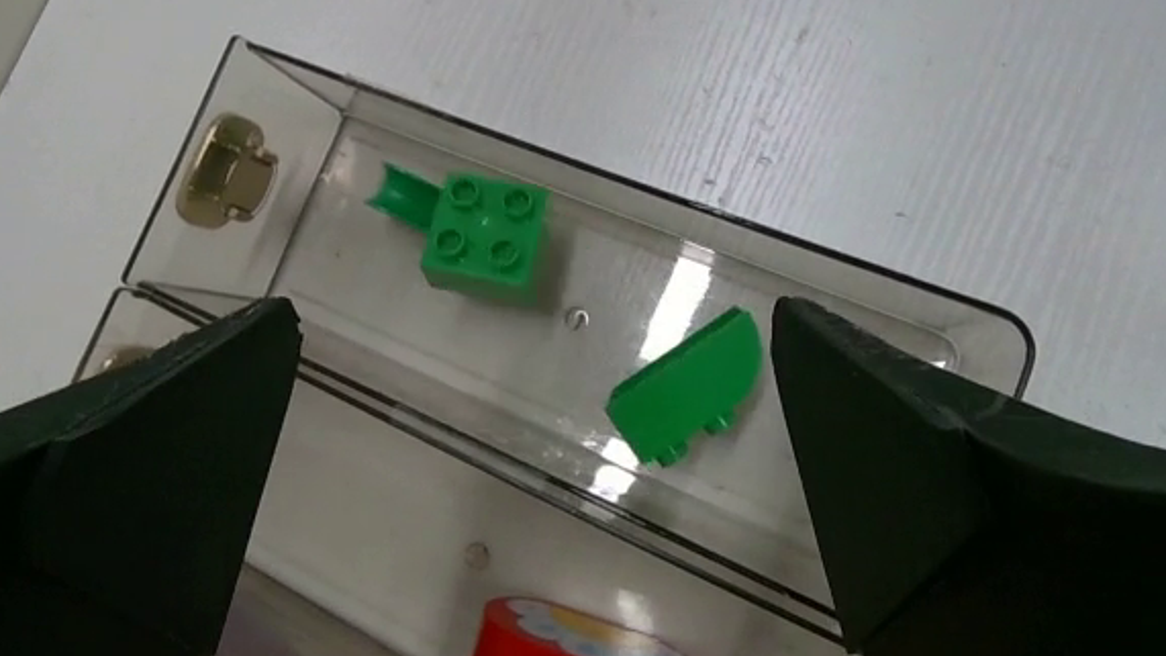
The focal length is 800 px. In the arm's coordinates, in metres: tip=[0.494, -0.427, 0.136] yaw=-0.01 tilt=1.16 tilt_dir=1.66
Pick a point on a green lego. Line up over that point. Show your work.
Green lego: at (691, 389)
Spot straight below the gripper: (624, 364)
Error right in the picture ≈ 0.023 m
Error up in the picture ≈ -0.011 m
Picture right, in the arm's axes = (cos(yaw), sin(yaw)) = (cos(-0.01), sin(-0.01)) = (1.000, -0.010)
Picture up, in the arm's axes = (-sin(yaw), cos(yaw)) = (0.010, 1.000)
Move = error right * picture right + error up * picture up = 0.023 * (1.000, -0.010) + (-0.011) * (0.010, 1.000) = (0.023, -0.011) m
Goal = tip + move = (0.494, -0.427) + (0.023, -0.011) = (0.517, -0.438) m
Length of the move = sqrt(0.023^2 + (-0.011)^2) = 0.025 m
Lined up before moving (within 0.02 m)? 0.025 >= 0.02, so no
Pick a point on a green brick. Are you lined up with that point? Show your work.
Green brick: at (482, 252)
Spot straight below the gripper: (624, 364)
Error right in the picture ≈ -0.034 m
Error up in the picture ≈ 0.030 m
Picture right, in the arm's axes = (cos(yaw), sin(yaw)) = (cos(-0.01), sin(-0.01)) = (1.000, -0.010)
Picture up, in the arm's axes = (-sin(yaw), cos(yaw)) = (0.010, 1.000)
Move = error right * picture right + error up * picture up = -0.034 * (1.000, -0.010) + 0.030 * (0.010, 1.000) = (-0.034, 0.030) m
Goal = tip + move = (0.494, -0.427) + (-0.034, 0.030) = (0.460, -0.397) m
Length of the move = sqrt((-0.034)^2 + 0.030^2) = 0.045 m
Lined up (within 0.02 m)? 0.045 >= 0.02, so no
